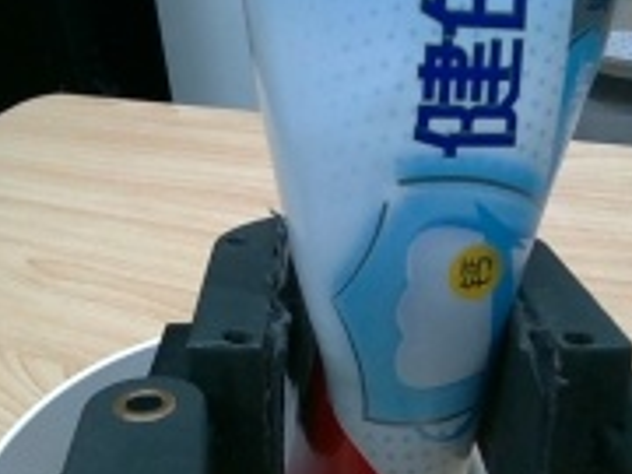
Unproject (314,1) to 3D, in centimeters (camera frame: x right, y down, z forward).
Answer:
(0.0, -2.1, 6.8)

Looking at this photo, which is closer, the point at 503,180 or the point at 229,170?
the point at 503,180

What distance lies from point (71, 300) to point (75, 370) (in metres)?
0.049

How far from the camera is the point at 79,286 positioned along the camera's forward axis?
337 millimetres

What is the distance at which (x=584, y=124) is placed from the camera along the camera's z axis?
172.7 centimetres

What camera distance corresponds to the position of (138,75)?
4.956ft

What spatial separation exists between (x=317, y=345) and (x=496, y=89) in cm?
3.3

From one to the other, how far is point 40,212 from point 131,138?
0.294 ft

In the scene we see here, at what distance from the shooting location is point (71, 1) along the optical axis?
4.558ft

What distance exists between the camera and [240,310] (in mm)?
81

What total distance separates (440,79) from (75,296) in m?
0.288

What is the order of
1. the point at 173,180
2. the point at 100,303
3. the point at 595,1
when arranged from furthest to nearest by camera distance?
the point at 173,180 > the point at 100,303 > the point at 595,1

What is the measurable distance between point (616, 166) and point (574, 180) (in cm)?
2.5

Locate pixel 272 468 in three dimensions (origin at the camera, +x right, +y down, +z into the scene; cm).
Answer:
(-0.5, 2.4, 7.9)

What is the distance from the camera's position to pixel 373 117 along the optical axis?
2.80 inches

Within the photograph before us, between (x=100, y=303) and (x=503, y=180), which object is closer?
(x=503, y=180)

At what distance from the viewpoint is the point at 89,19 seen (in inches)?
56.63

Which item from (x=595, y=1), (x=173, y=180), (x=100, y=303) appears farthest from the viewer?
(x=173, y=180)

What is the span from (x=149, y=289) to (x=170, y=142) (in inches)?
6.09

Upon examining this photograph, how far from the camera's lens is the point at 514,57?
7.0cm

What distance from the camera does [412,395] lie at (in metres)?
0.082

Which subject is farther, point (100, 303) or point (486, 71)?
point (100, 303)

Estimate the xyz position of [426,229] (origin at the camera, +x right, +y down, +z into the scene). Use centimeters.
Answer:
(1.1, -0.1, 7.5)
